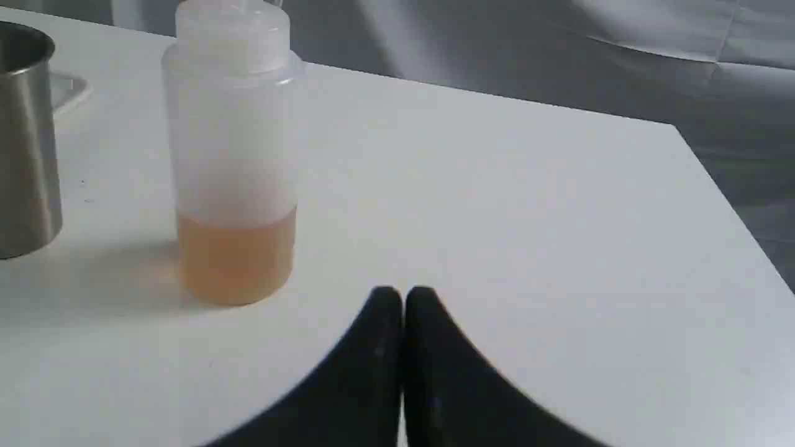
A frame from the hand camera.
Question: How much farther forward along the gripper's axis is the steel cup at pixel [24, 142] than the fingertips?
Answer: Around 20.1 centimetres to go.

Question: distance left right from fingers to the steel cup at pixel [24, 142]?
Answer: About 21.4 centimetres to the left.

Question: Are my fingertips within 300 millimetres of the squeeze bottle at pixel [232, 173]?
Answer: yes

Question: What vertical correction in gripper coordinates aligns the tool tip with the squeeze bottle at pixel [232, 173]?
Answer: You'd move 2.1 centimetres down.

